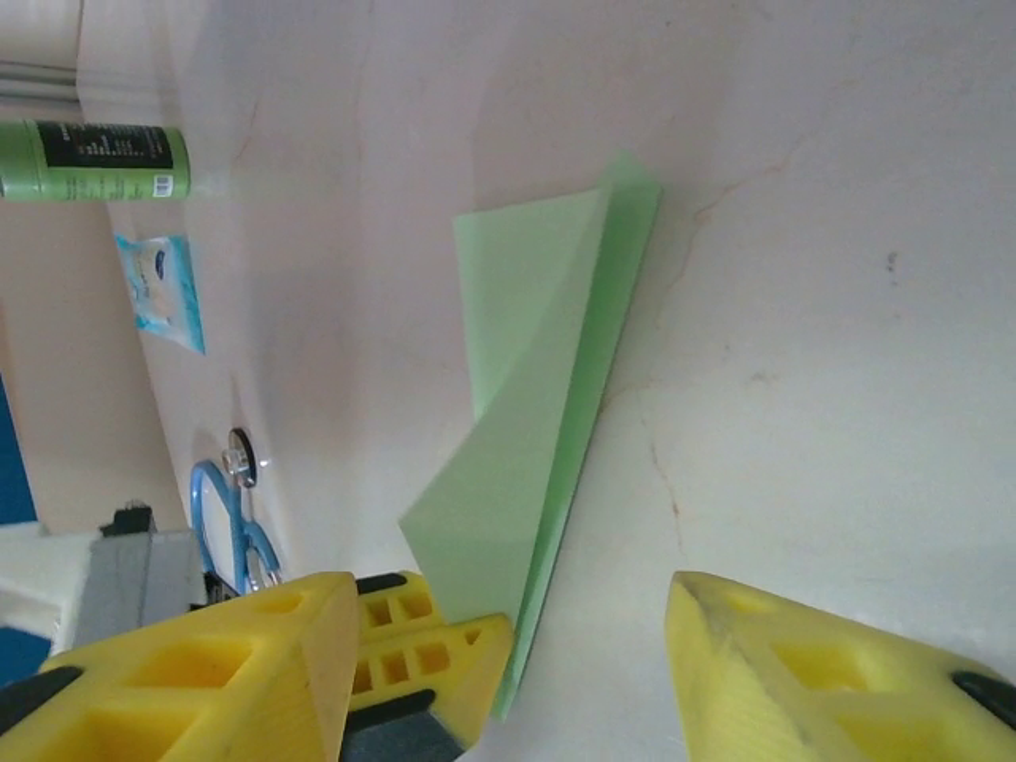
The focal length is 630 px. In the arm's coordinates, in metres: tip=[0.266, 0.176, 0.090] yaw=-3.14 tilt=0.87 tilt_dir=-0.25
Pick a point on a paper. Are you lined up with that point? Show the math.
Paper: pixel (548, 269)
Spot straight below the gripper: (772, 467)
Offset right in the picture ≈ -0.074 m
Offset up in the picture ≈ 0.039 m
Picture right, in the arm's axes = (cos(yaw), sin(yaw)) = (cos(-3.14), sin(-3.14)) = (-1.000, -0.002)
Picture up, in the arm's axes = (-sin(yaw), cos(yaw)) = (0.002, -1.000)
Move = offset right × picture right + offset up × picture up = -0.074 × (-1.000, -0.002) + 0.039 × (0.002, -1.000) = (0.074, -0.039) m
Goal = tip + move = (0.266, 0.176) + (0.074, -0.039) = (0.340, 0.137) m
Distance to move = √(0.074² + (-0.039)²) = 0.084 m
Lined up (within 0.02 m)? 0.084 ≥ 0.02, so no
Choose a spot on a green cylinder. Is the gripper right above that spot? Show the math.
Green cylinder: pixel (51, 159)
Spot straight below the gripper: (772, 467)
Offset right in the picture ≈ -0.434 m
Offset up in the picture ≈ 0.086 m
Picture right, in the arm's axes = (cos(yaw), sin(yaw)) = (cos(-3.14), sin(-3.14)) = (-1.000, -0.002)
Picture up, in the arm's axes = (-sin(yaw), cos(yaw)) = (0.002, -1.000)
Move = offset right × picture right + offset up × picture up = -0.434 × (-1.000, -0.002) + 0.086 × (0.002, -1.000) = (0.434, -0.085) m
Goal = tip + move = (0.266, 0.176) + (0.434, -0.085) = (0.700, 0.091) m
Distance to move = √(0.434² + (-0.085)²) = 0.442 m
Lined up (within 0.02 m)? 0.442 ≥ 0.02, so no
